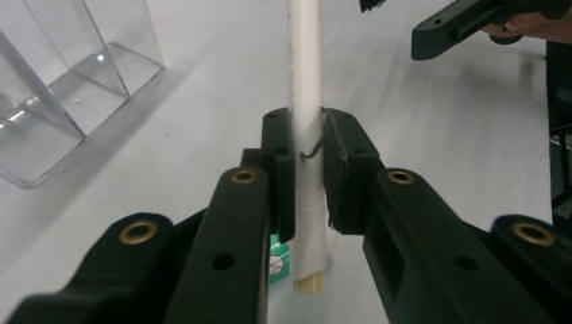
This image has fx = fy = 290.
Give me the direct distance from the stick at pixel <305, 81> to the spot at pixel <327, 101>. -> Somewhere around 144 mm.
Give me the direct distance from the spot at pixel <254, 153> to the spot at pixel <147, 145>. -> Somewhere around 130 mm.
Give me the direct distance from the spot at pixel <281, 153> to the spot at pixel <16, 157>. -> Somewhere around 188 mm.
Give me the direct distance from the spot at pixel <425, 83> to the spot at pixel <390, 162>. -> Somewhere around 99 mm.
what depth is the spot at pixel <16, 157> at -> The camera is 177 mm from the spot at pixel <16, 157>.
what depth is the spot at pixel <390, 162> at -> The spot at pixel <390, 162> sits about 209 mm away.
